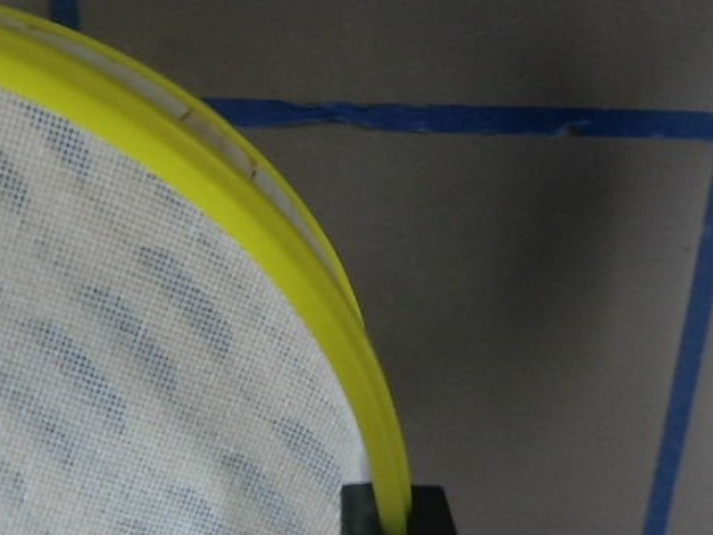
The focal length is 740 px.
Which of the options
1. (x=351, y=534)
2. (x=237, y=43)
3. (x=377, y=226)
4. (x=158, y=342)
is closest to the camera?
(x=351, y=534)

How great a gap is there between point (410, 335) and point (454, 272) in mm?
30

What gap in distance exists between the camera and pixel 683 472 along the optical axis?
1.013ft

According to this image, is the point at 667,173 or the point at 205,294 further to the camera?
the point at 667,173

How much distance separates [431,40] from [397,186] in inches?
2.04

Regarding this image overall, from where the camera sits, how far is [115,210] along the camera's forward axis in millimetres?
145

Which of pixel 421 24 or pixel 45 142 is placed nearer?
pixel 45 142

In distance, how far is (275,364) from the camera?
0.517 ft

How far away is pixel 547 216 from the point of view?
274 mm

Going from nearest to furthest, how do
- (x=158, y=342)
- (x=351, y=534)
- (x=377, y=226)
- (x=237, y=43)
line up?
1. (x=351, y=534)
2. (x=158, y=342)
3. (x=237, y=43)
4. (x=377, y=226)

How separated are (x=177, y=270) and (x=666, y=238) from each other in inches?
7.85

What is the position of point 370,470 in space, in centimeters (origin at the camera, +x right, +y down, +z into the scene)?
(0.3, 3.9, 14.1)

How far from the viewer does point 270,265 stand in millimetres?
127

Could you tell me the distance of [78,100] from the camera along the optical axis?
11.6cm

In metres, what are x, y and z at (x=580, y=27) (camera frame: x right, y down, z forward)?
(0.077, -0.082, 0.256)

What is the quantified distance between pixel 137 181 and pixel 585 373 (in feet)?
0.69

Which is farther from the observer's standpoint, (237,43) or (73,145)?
(237,43)

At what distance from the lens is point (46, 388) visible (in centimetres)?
15.8

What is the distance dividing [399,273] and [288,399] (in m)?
0.12

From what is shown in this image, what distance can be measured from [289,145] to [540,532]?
0.19 metres

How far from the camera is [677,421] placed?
0.990ft

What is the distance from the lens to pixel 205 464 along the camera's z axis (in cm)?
16.6

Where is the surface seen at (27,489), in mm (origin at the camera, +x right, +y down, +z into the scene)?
(-74, 50, 164)
